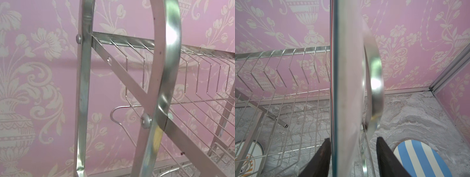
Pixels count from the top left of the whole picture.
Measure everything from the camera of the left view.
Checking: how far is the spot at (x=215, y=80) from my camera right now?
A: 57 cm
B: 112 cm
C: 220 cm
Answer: A
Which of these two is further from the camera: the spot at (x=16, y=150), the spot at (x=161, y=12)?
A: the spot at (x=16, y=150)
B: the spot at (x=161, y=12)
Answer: A
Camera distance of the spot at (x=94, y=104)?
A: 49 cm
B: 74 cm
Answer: A
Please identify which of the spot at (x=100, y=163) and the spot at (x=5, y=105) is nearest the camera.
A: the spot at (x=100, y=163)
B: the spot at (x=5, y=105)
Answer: B
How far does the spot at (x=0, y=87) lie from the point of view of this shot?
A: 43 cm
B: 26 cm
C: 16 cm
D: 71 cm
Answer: A
